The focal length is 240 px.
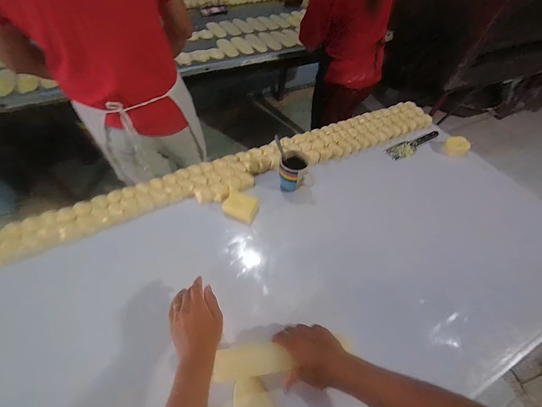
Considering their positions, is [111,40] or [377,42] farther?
[377,42]

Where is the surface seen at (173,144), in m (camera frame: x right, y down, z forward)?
(-0.422, -0.254, 1.039)

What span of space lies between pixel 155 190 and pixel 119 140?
0.308 metres

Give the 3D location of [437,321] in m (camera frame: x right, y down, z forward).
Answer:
(0.510, 0.359, 0.738)

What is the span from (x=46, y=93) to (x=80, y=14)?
0.686 meters

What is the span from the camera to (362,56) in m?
1.135

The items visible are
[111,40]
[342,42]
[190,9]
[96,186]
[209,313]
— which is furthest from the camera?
[96,186]

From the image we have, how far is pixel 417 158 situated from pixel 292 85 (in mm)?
1747

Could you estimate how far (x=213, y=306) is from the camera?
0.454m

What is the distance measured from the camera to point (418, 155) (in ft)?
2.823

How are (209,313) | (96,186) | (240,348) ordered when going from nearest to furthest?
(209,313) → (240,348) → (96,186)

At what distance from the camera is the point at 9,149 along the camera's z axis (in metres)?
1.426

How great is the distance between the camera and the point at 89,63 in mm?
630

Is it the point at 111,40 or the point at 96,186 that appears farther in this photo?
the point at 96,186

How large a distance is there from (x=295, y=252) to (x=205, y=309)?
13.14 inches

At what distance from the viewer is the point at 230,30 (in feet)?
4.487

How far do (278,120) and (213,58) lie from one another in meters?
1.076

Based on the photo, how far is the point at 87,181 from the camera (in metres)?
1.742

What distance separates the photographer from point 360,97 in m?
1.241

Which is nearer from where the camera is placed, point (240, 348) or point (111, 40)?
point (240, 348)

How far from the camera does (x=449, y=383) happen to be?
712 mm

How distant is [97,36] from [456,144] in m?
1.143

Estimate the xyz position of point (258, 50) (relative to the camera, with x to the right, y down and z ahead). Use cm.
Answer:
(-6.3, -79.2, 125.0)
